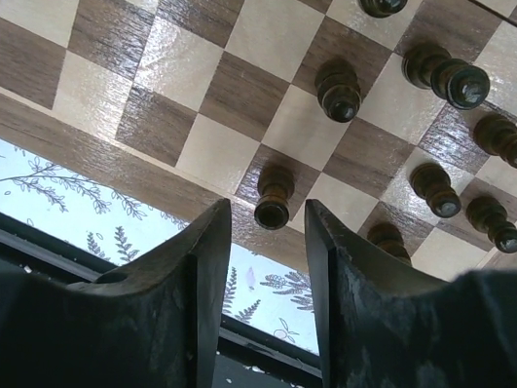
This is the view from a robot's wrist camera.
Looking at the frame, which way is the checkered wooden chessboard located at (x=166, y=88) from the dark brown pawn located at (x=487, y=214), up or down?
up
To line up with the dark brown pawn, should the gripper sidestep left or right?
right
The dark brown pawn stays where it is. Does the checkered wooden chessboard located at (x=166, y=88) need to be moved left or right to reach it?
right
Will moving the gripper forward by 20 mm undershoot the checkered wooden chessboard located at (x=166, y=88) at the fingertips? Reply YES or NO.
YES
